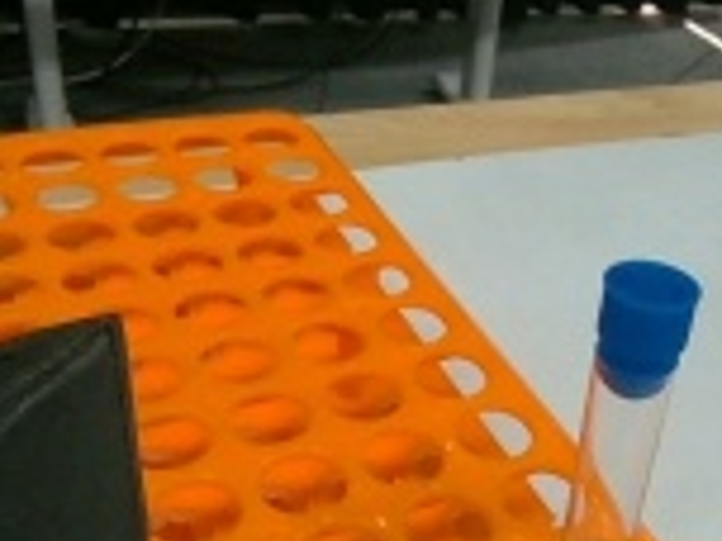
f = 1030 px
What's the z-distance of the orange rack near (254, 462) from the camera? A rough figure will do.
about 225 millimetres
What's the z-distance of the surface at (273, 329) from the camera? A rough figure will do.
about 265 millimetres
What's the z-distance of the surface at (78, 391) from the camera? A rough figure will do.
about 84 millimetres
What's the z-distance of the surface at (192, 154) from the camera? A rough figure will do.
about 352 millimetres
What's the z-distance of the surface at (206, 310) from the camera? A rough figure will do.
about 275 millimetres
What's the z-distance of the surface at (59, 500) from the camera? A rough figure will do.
about 81 millimetres
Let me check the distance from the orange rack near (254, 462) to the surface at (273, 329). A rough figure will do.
about 48 millimetres
